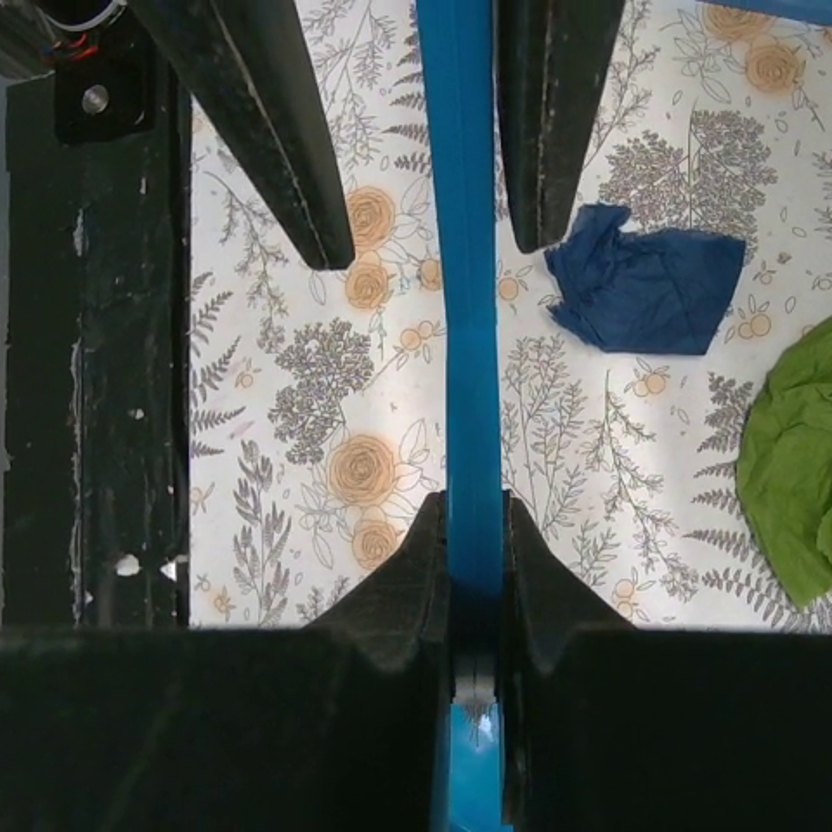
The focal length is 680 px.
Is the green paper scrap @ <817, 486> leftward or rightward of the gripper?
Right.
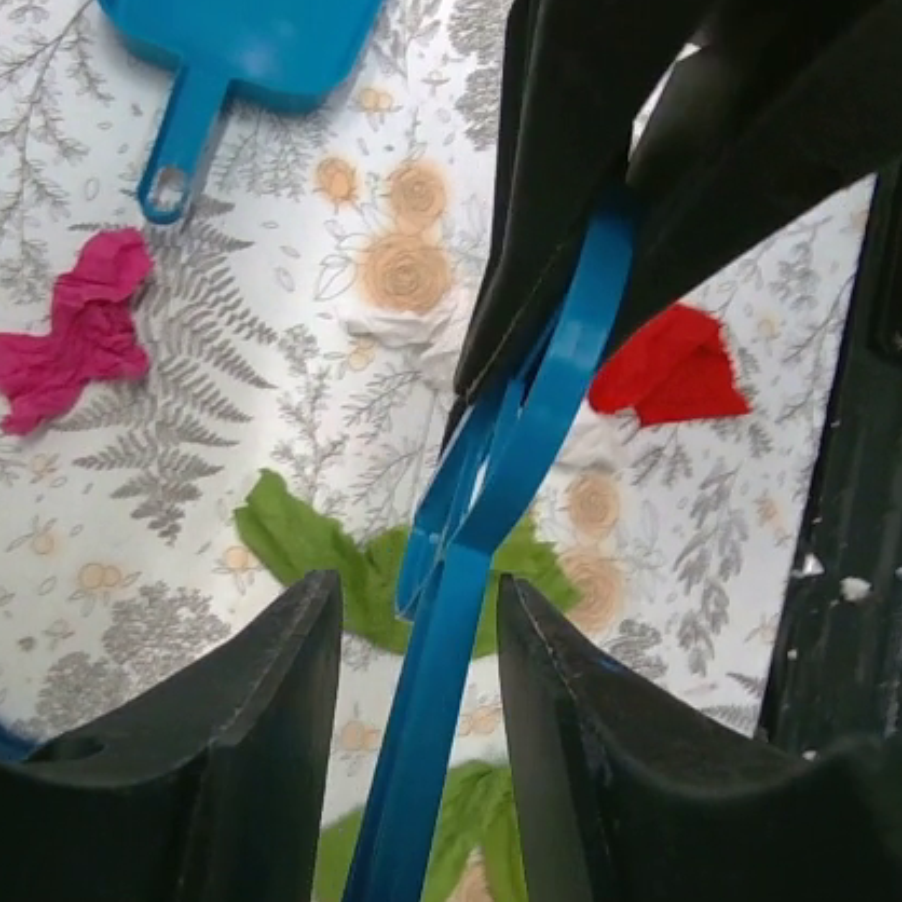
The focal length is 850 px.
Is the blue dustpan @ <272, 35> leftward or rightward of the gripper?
Left.
